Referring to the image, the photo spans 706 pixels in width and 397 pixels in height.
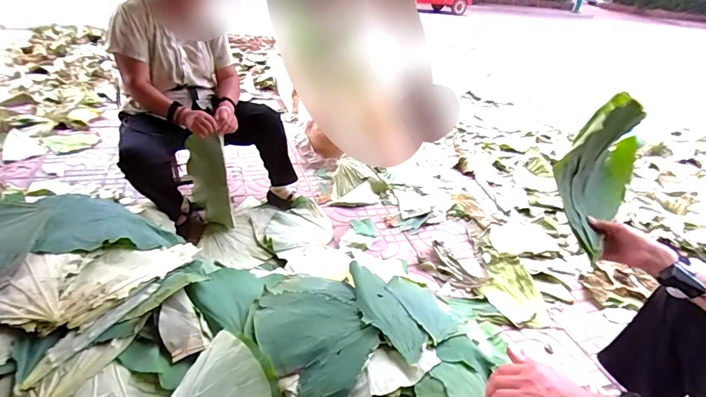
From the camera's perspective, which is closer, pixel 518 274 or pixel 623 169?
pixel 623 169

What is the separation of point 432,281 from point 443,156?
1.160 metres

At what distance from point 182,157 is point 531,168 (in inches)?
76.04

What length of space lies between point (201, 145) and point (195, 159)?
0.304 feet

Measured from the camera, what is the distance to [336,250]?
158.3 cm

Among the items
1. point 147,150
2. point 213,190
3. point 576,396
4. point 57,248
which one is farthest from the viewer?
point 213,190

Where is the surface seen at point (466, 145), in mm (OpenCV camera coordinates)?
(718, -334, 2612)

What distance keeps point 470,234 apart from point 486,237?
70 millimetres

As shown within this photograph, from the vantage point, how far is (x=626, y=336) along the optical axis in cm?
95.9

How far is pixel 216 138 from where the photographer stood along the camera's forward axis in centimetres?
152.6

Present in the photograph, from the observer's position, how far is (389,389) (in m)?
0.835

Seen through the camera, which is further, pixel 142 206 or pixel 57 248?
pixel 142 206

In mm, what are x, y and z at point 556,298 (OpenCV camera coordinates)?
(719, 353, 1460)

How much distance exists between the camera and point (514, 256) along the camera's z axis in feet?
5.132

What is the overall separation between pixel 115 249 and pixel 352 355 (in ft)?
2.068

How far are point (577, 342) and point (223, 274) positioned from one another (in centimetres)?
110.8

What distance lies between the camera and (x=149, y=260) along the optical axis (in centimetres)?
101.9

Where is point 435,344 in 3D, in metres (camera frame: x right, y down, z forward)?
(0.188, 0.331, 0.941)

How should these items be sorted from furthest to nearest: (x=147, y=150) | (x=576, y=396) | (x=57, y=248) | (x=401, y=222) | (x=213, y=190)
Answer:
(x=401, y=222), (x=213, y=190), (x=147, y=150), (x=57, y=248), (x=576, y=396)

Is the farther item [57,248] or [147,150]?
[147,150]

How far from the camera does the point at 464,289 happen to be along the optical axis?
1.449 m

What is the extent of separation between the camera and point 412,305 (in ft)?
3.488

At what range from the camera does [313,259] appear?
4.914ft
